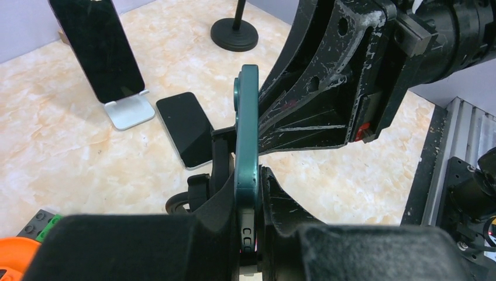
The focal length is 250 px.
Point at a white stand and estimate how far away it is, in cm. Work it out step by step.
Pixel: (130, 111)
Edges: (110, 118), (150, 104)
Size in pixels = sqrt((150 - 110)**2 + (118 - 104)**2) = 42 px
Real size ~ 6.7 cm
Distance = focal length * real size / size in pixels = 250 * 6.7 / 42 = 39.9 cm
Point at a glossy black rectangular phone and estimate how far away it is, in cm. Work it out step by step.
Pixel: (86, 17)
Edges: (75, 55), (123, 31)
Size in pixels = sqrt((123 - 75)**2 + (55 - 31)**2) = 54 px
Real size ~ 7.0 cm
Distance = focal length * real size / size in pixels = 250 * 7.0 / 54 = 32.4 cm
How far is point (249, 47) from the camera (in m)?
0.580
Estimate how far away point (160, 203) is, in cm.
35.3
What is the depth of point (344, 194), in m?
0.415
